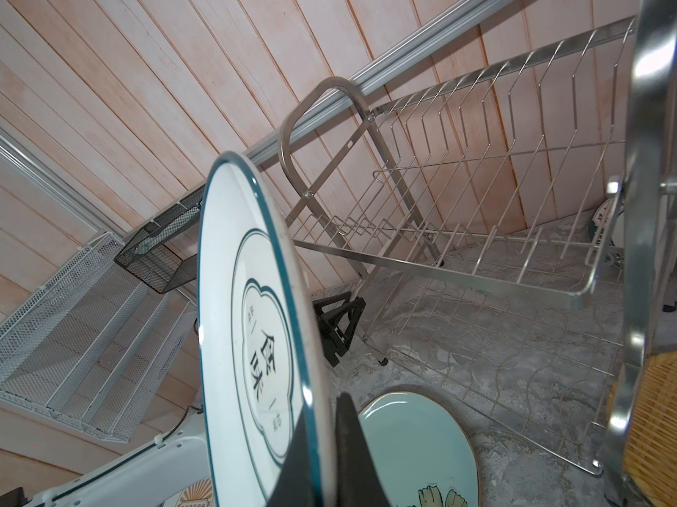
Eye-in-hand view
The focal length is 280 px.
The z-distance from the camera to the surface at (558, 31) is 39.5 cm.
The z-distance from the camera to the surface at (177, 382) is 83.0 cm.
The z-distance from the camera to the surface at (50, 165) is 67.8 cm.
The z-distance from the camera to the surface at (344, 20) is 42.2 cm.
The z-distance from the camera to the surface at (185, 205) is 64.2 cm.
The z-distance from the camera to the surface at (208, 421) is 20.8 cm.
The depth of the surface at (249, 453) is 16.3 cm.
Taking depth into account, the surface at (50, 165) and the surface at (344, 20) are 78.0 cm apart.
